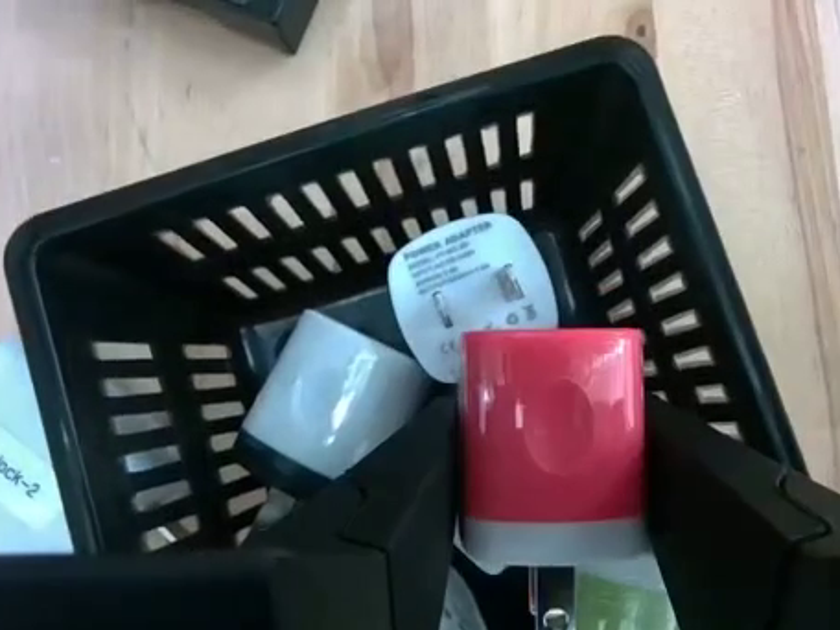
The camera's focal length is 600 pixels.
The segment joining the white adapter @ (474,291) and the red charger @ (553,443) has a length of 4 centimeters.
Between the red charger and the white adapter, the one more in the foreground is the red charger.
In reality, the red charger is 3 centimeters wide.
